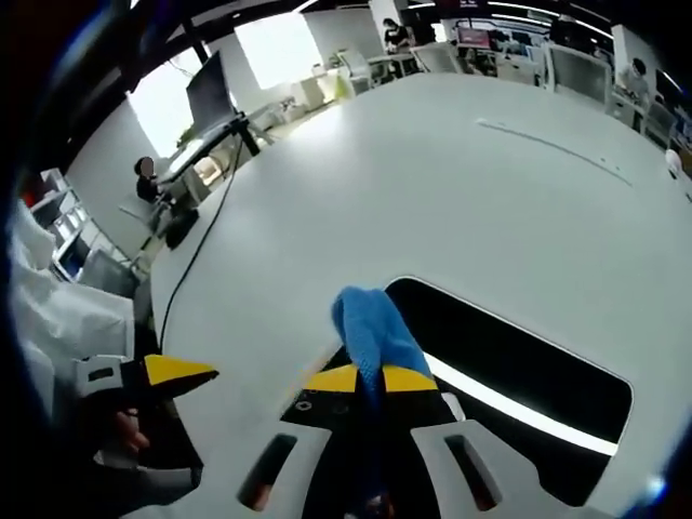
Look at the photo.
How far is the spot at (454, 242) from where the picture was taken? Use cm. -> Looking through the camera, the spot at (454, 242) is about 17.9 centimeters away.
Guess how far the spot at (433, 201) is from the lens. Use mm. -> The estimated depth of the spot at (433, 201) from the camera is 213 millimeters.
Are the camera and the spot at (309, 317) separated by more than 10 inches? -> No.
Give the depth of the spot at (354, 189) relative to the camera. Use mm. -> The spot at (354, 189) sits 260 millimeters from the camera.
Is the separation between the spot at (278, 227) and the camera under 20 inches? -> Yes.
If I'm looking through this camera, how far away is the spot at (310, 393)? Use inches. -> In camera coordinates, the spot at (310, 393) has a depth of 3.1 inches.
